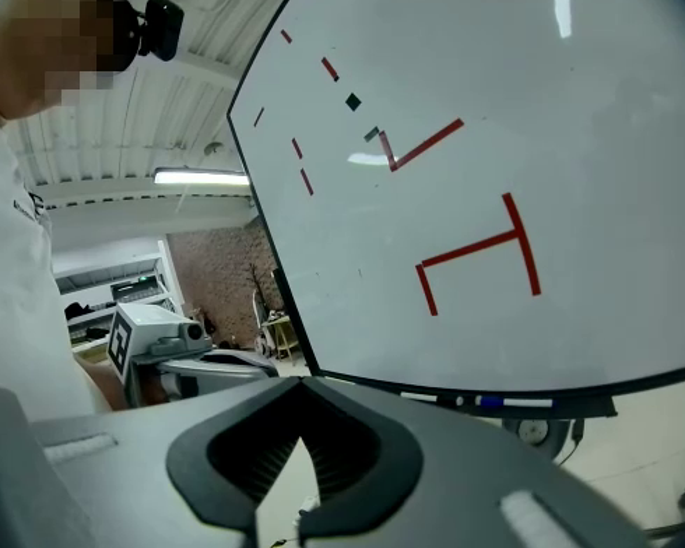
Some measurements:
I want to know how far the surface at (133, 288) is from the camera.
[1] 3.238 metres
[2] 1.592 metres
2
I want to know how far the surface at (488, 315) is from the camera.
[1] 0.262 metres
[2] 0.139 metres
1
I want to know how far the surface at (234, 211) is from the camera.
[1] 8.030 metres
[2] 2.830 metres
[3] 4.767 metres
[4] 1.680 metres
2
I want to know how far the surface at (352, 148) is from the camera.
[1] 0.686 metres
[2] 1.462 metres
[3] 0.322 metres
3
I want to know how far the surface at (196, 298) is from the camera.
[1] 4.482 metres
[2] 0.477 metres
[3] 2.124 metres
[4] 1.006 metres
1
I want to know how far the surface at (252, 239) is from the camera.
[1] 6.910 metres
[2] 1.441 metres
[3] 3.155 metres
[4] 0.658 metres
3
